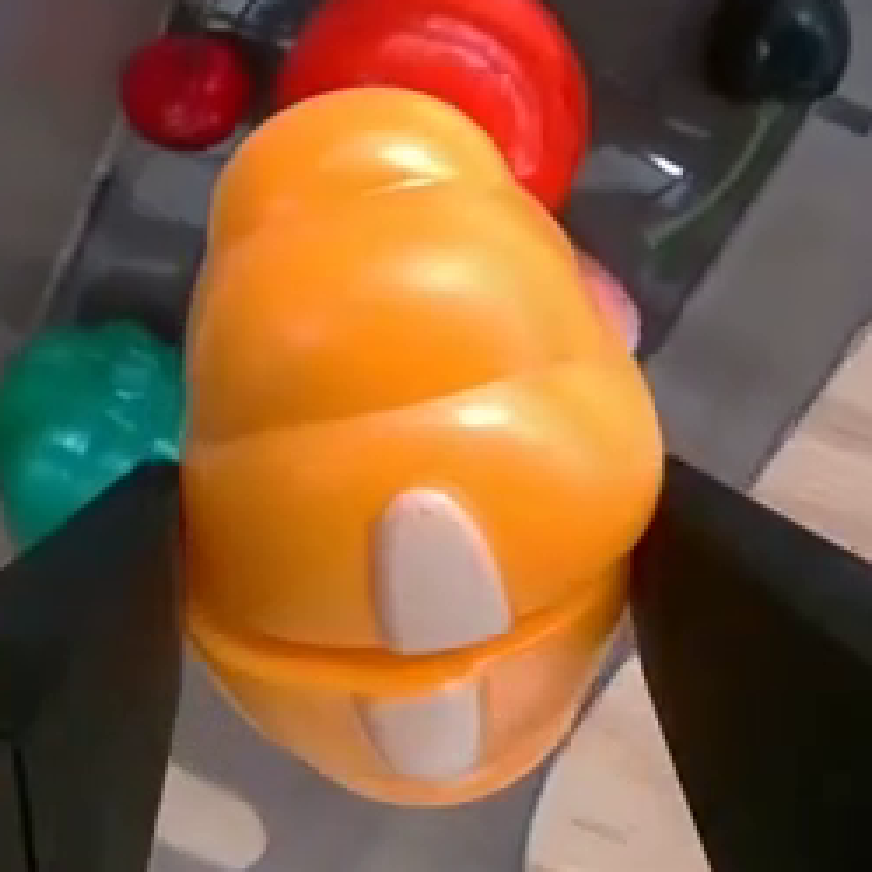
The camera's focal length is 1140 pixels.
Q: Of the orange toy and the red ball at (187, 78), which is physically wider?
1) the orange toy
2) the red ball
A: 1
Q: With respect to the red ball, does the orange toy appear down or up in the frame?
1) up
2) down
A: 2
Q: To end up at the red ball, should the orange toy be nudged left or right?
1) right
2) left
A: 2
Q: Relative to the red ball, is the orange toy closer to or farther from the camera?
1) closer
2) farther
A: 1
